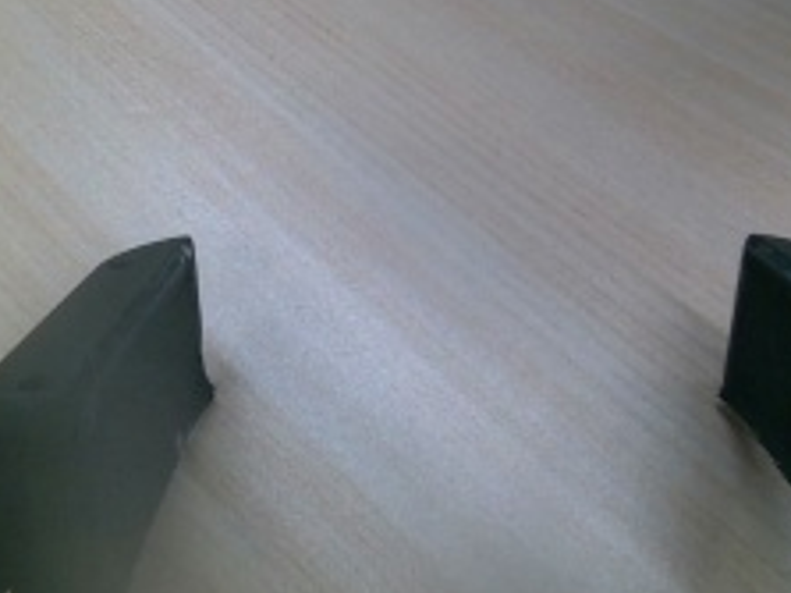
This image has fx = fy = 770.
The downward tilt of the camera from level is 64 degrees.
